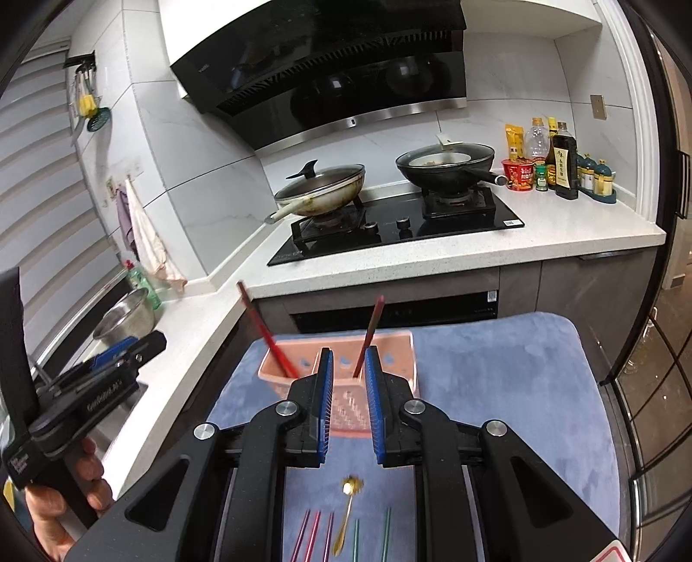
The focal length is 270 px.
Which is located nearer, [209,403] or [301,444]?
[301,444]

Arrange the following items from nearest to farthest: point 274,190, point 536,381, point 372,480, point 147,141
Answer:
point 372,480 < point 536,381 < point 147,141 < point 274,190

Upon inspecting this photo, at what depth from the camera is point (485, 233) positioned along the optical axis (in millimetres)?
610

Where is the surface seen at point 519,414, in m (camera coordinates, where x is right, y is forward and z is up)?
(0.242, 0.292, -0.175)

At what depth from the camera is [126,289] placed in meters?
0.880

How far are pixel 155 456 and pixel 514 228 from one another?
0.986 meters

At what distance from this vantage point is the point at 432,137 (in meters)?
0.907

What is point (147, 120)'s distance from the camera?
1.641 feet

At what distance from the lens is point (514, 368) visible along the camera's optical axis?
13.98 inches

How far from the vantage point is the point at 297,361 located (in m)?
0.365

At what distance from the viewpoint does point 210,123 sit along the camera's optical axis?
0.767 meters

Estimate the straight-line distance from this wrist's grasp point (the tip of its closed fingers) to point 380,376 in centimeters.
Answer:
3.3

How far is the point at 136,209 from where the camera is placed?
0.630 metres

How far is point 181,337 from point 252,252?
46.4 cm

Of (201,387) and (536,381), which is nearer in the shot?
(536,381)

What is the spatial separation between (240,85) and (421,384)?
952 mm

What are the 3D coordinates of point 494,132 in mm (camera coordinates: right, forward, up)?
(596, 826, 641)

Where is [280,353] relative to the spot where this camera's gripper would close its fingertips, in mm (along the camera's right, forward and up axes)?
(-93, 220, -49)

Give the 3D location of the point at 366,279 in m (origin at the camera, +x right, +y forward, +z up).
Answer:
(0.045, 0.649, 0.027)

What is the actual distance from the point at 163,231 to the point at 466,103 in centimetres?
114.6

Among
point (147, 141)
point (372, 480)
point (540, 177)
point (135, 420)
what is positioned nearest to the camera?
point (372, 480)

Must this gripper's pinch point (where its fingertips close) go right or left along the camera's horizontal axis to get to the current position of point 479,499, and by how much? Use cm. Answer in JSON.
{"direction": "right", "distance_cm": 3.5}

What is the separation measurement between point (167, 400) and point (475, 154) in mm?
1042

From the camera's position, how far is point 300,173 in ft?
2.579

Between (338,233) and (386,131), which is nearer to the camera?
(338,233)

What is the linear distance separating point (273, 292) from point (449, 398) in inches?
21.36

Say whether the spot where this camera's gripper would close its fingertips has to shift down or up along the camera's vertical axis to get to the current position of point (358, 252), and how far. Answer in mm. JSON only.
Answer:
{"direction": "up", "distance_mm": 138}
